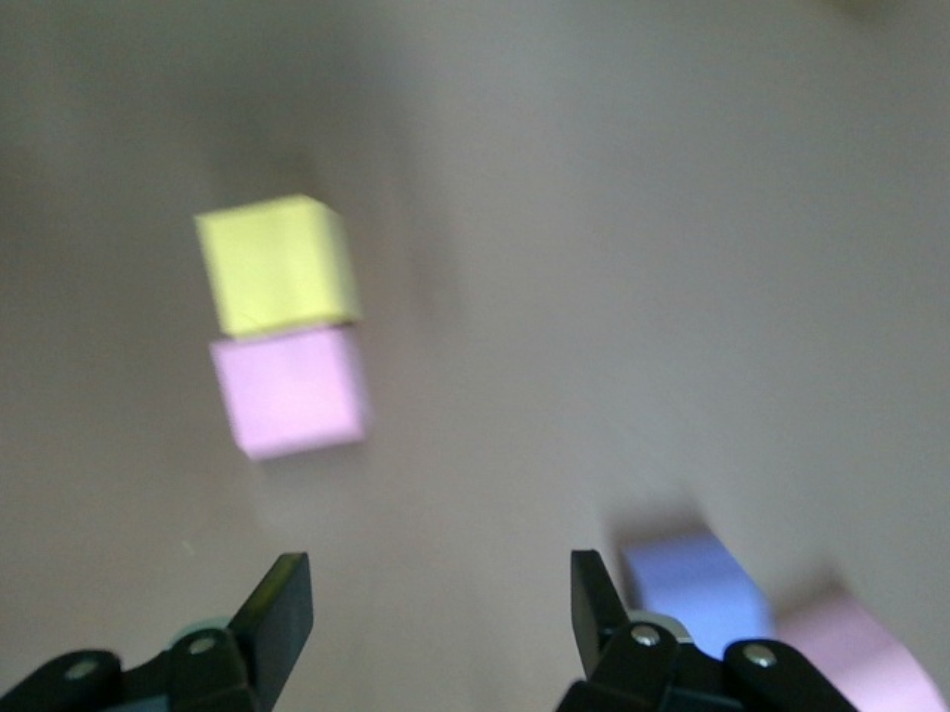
Measuring x from the photo's centre, increasing to the left, is the pink block at pixel (291, 386)'s horizontal error negative or positive?
Positive
If a hook dragged the yellow block at pixel (275, 252) horizontally until it lined up with the picture's centre, would it move left or right?
Right
Would rotating the camera to the right push the pink block at pixel (291, 386) further from the centre of view?
Yes
